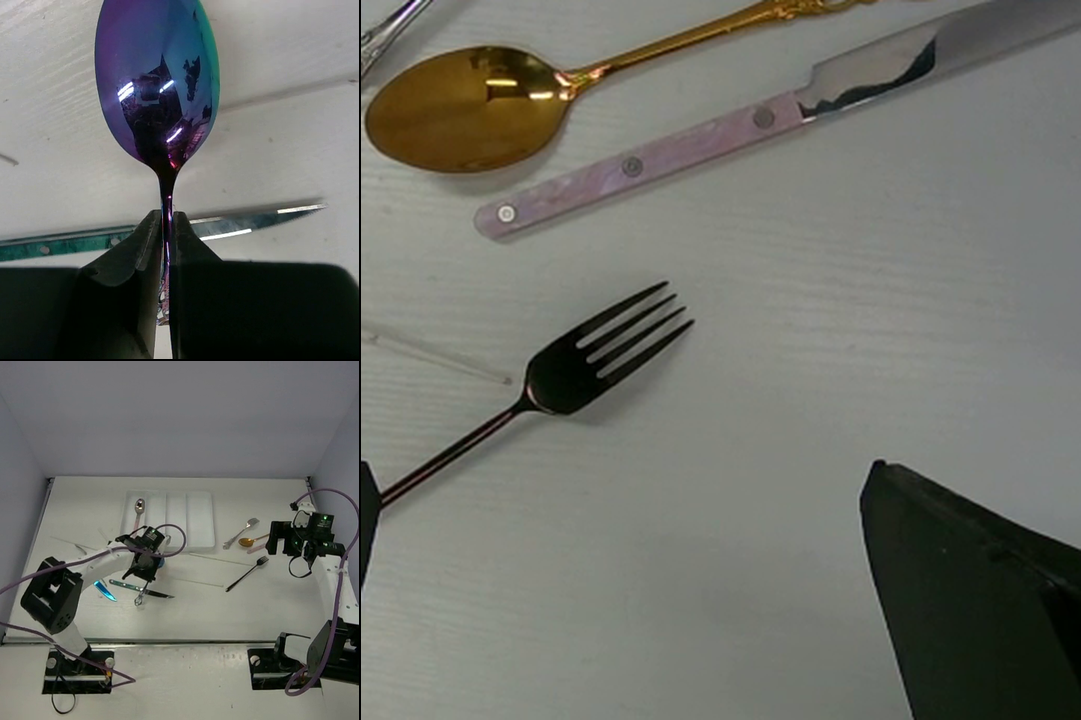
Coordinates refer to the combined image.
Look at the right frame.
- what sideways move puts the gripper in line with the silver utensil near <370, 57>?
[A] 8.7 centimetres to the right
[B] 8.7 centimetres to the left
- [B]
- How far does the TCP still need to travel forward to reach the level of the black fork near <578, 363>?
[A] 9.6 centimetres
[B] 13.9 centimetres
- [A]
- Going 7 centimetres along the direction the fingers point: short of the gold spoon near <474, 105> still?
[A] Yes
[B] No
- [A]
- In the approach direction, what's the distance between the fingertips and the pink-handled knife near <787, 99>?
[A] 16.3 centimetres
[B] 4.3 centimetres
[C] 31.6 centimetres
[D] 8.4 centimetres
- [A]
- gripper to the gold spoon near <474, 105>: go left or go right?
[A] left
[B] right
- [A]
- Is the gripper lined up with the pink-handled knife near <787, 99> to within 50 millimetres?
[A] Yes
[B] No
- [B]
